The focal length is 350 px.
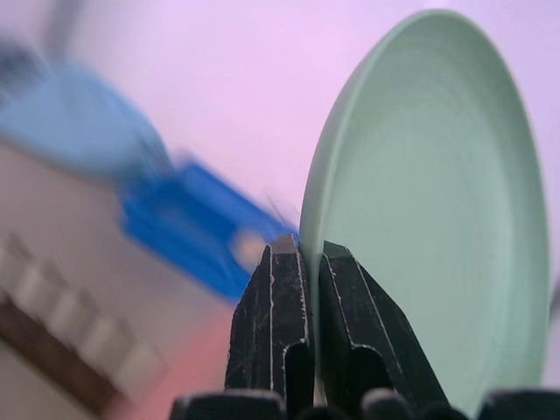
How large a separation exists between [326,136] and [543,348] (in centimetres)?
18.1

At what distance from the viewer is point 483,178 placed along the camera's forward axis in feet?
0.589

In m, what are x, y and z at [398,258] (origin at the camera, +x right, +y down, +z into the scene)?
(0.048, 0.019, 0.133)

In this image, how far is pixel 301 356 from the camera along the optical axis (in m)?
0.060

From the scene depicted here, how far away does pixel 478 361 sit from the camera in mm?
170

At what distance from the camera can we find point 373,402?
5.4 centimetres

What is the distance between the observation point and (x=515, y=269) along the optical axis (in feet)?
0.633

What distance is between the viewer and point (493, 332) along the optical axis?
0.594ft

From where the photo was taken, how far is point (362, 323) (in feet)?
0.210

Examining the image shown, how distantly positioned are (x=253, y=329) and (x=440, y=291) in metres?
0.121

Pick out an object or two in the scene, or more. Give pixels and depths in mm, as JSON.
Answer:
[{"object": "pale mint green plate", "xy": [433, 201], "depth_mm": 152}]

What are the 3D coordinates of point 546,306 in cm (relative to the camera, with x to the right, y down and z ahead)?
(14.7, 5.2, 18.5)

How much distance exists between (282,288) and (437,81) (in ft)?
0.399

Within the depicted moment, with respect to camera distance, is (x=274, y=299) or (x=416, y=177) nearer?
(x=274, y=299)

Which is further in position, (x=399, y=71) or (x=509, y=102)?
(x=509, y=102)

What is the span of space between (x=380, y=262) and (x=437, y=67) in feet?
0.273

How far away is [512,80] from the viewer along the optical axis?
0.160m

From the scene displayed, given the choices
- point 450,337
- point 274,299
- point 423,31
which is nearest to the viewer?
point 274,299
